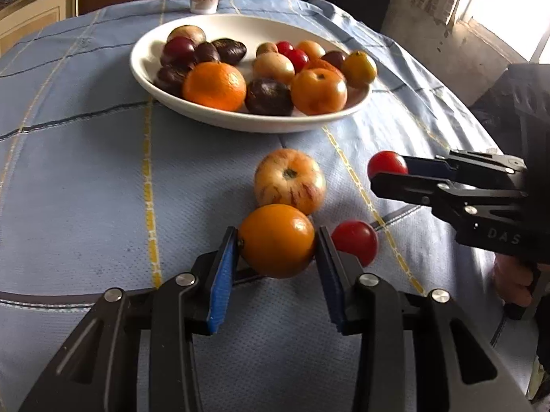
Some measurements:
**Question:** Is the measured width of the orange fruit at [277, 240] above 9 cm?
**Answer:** no

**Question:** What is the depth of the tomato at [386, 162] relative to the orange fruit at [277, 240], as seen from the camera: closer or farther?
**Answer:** farther

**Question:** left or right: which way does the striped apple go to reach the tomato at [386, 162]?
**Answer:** right

